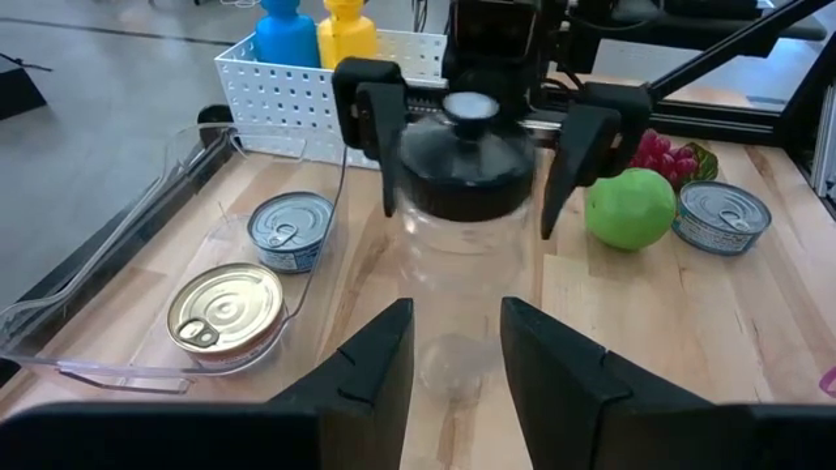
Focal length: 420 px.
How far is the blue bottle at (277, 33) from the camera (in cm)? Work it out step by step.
Real size ≈ 7.4 cm
Opposite edges: (255, 33), (316, 33)
Size in the image = 316 - 255 = 61 px
Distance = focal length * real size / size in the image = 420 * 7.4 / 61 = 51.0 cm
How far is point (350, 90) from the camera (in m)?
0.254
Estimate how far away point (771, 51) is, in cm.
78.7
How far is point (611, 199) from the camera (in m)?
0.400
